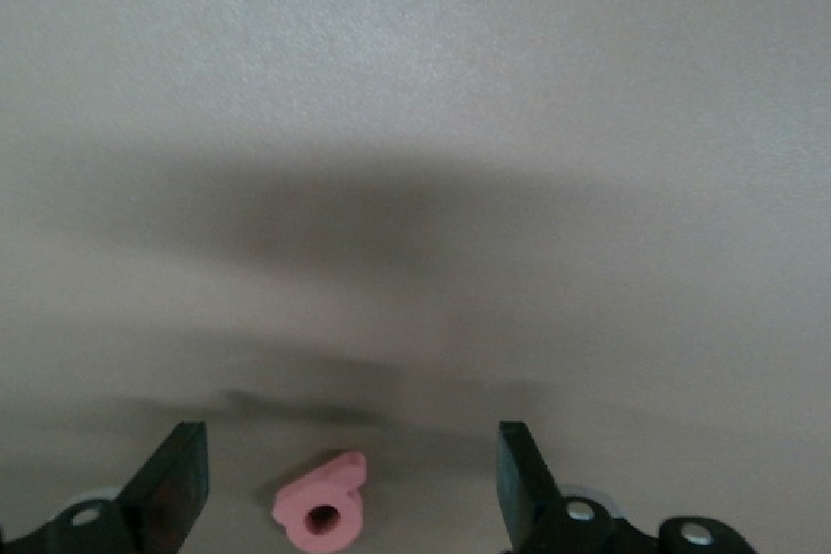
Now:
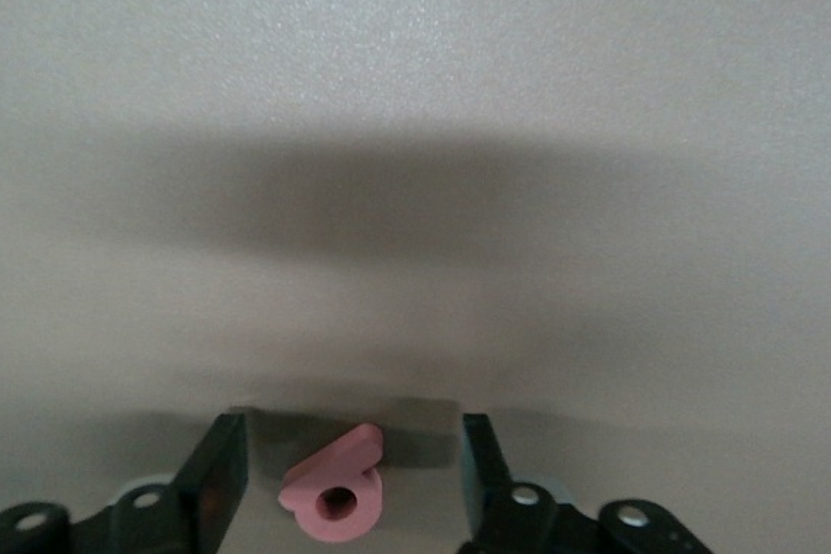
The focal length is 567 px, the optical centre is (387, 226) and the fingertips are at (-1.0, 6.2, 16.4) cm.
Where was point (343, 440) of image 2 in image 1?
[330, 464]
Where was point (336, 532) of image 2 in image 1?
[321, 545]
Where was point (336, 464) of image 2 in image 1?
[322, 484]
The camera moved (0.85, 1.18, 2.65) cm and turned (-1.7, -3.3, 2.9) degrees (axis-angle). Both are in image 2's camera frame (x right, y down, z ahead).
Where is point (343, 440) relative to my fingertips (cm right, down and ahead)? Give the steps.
Same point in image 1: (330, 464)
Lens distortion: small
With the camera's turn undone = (330, 464) rotated by (1.7, 3.3, -2.9) degrees = (375, 445)
Shift in x = 375 - 343 = 32 px
Pixels from centre = 375 - 387 = -12 px
Depth = (focal length * move right - pixels from centre * move ahead) / shift = (567 * 0.85 - (-12) * 2.65) / 32 = (481.95 - (-31.8)) / 32 = 513.75 / 32 = 16.1 cm
Right of the camera = (x - centre x) * depth / focal length = (343 - 387) * 16.1 / 567 = -1.2 cm
Down from the camera = (y - centre y) * depth / focal length = (440 - 226) * 16.1 / 567 = 6.1 cm
Offset = (right, down, depth) - fingertips = (-1.2, 6.1, 16.1) - (-1.0, 6.2, 16.4) = (-0.2, -0.1, -0.3) cm
If I closed now, would that point be between the fingertips? yes
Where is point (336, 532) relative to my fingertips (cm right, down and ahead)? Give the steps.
Same point in image 1: (321, 545)
Lens distortion: small
With the camera's turn undone = (321, 545) rotated by (1.7, 3.3, -2.9) degrees = (370, 524)
Shift in x = 370 - 336 = 34 px
Pixels from centre = 370 - 387 = -17 px
Depth = (focal length * move right - pixels from centre * move ahead) / shift = (567 * 0.85 - (-17) * 2.65) / 34 = (481.95 - (-45.05)) / 34 = 527 / 34 = 15.5 cm
Right of the camera = (x - centre x) * depth / focal length = (336 - 387) * 15.5 / 567 = -1.4 cm
Down from the camera = (y - centre y) * depth / focal length = (532 - 226) * 15.5 / 567 = 8.4 cm
Offset = (right, down, depth) - fingertips = (-1.4, 8.4, 15.5) - (-1.0, 6.2, 16.4) = (-0.4, 2.2, -0.9) cm
If I closed now, would that point be between the fingertips? no
